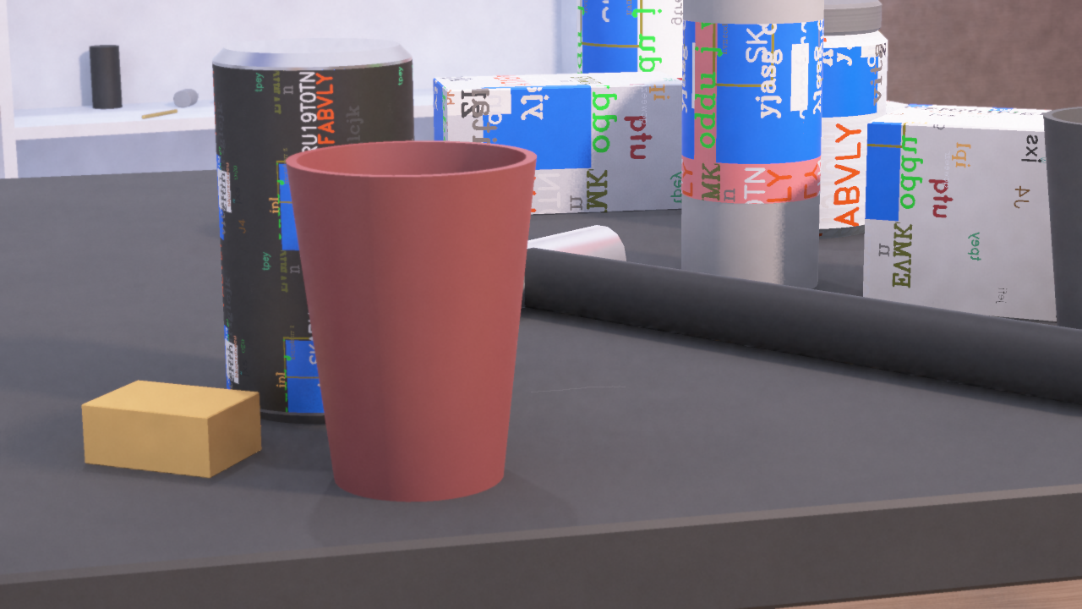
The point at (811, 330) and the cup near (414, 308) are 0.212 m apart.
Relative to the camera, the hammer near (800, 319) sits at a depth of 0.718 m.
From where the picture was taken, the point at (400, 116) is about 0.643 m away.
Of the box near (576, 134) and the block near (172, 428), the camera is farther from the box.
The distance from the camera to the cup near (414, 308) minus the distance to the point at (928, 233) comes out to -0.247 m.
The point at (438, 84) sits 1.054 m from the camera.
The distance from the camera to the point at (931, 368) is 0.687 m.
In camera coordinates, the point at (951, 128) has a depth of 0.786 m.
